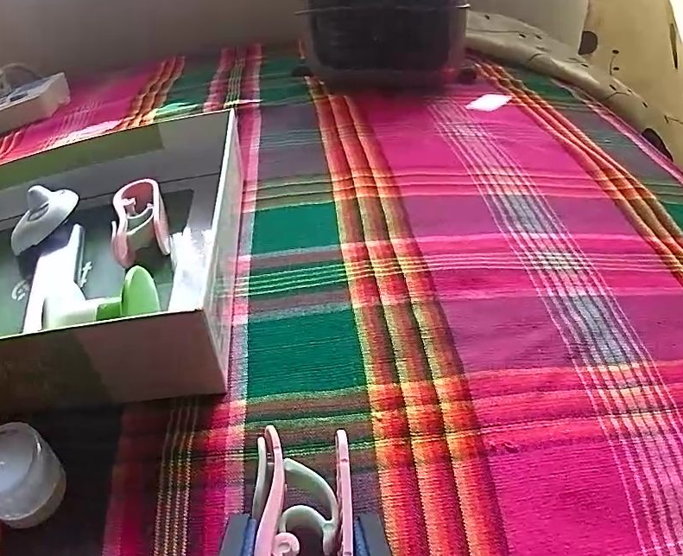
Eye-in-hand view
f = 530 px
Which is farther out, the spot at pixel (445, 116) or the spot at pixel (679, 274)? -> the spot at pixel (445, 116)
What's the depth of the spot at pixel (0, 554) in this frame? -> roughly 4.4 inches
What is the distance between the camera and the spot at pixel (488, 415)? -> roughly 5.8 inches
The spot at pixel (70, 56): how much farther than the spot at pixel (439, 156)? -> roughly 9.7 inches
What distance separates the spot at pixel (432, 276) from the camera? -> roughly 7.7 inches
